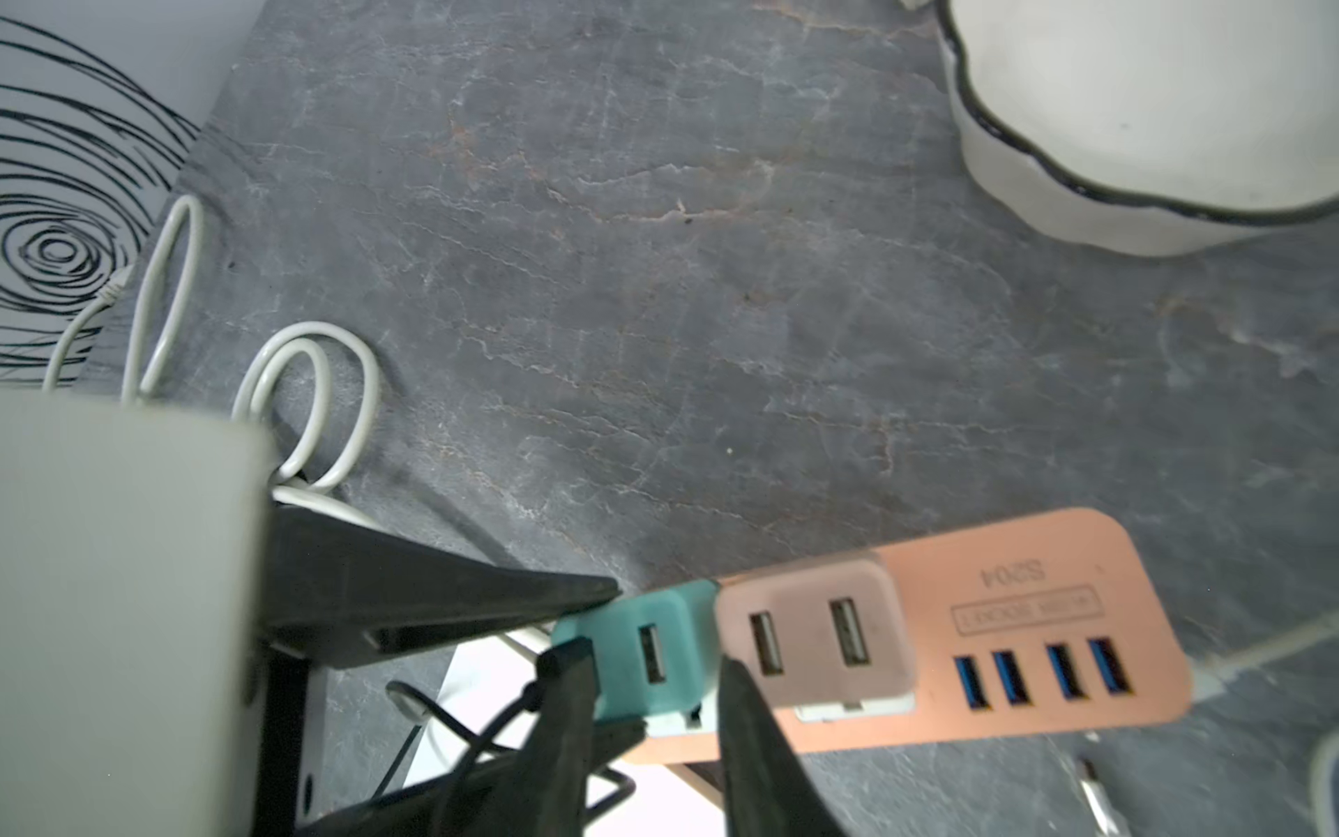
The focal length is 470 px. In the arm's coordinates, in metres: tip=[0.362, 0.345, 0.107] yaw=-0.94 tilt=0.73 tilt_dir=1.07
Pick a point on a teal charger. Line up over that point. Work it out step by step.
Teal charger: at (637, 653)
Spot straight below the gripper: (685, 660)
Gap right in the picture ≈ -0.012 m
Gap up in the picture ≈ 0.000 m
Picture right, in the arm's axes = (cos(yaw), sin(yaw)) = (cos(-0.94), sin(-0.94)) = (0.590, -0.808)
Picture up, in the arm's axes = (-sin(yaw), cos(yaw)) = (0.808, 0.590)
Move = gap right × picture right + gap up × picture up = -0.012 × (0.590, -0.808) + 0.000 × (0.808, 0.590) = (-0.007, 0.010) m
New position = tip + move = (0.362, 0.345) + (-0.007, 0.010) = (0.355, 0.355) m
Distance to move = √((-0.007)² + 0.010²) = 0.012 m
Lined up before moving (within 0.02 m)? 0.012 < 0.02, so yes
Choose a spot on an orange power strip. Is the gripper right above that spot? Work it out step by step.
Orange power strip: at (1014, 630)
Spot straight below the gripper: (685, 660)
Gap right in the picture ≈ 0.078 m
Gap up in the picture ≈ 0.004 m
Picture right, in the arm's axes = (cos(yaw), sin(yaw)) = (cos(-0.94), sin(-0.94)) = (0.590, -0.808)
Picture up, in the arm's axes = (-sin(yaw), cos(yaw)) = (0.808, 0.590)
Move = gap right × picture right + gap up × picture up = 0.078 × (0.590, -0.808) + 0.004 × (0.808, 0.590) = (0.049, -0.061) m
New position = tip + move = (0.362, 0.345) + (0.049, -0.061) = (0.411, 0.284) m
Distance to move = √(0.049² + (-0.061)²) = 0.078 m
Lined up (within 0.02 m)? 0.078 ≥ 0.02, so no
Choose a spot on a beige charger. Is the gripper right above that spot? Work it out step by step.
Beige charger: at (813, 637)
Spot straight below the gripper: (685, 660)
Gap right in the picture ≈ 0.029 m
Gap up in the picture ≈ 0.007 m
Picture right, in the arm's axes = (cos(yaw), sin(yaw)) = (cos(-0.94), sin(-0.94)) = (0.590, -0.808)
Picture up, in the arm's axes = (-sin(yaw), cos(yaw)) = (0.808, 0.590)
Move = gap right × picture right + gap up × picture up = 0.029 × (0.590, -0.808) + 0.007 × (0.808, 0.590) = (0.023, -0.019) m
New position = tip + move = (0.362, 0.345) + (0.023, -0.019) = (0.385, 0.326) m
Distance to move = √(0.023² + (-0.019)²) = 0.030 m
Lined up (within 0.02 m)? 0.030 ≥ 0.02, so no
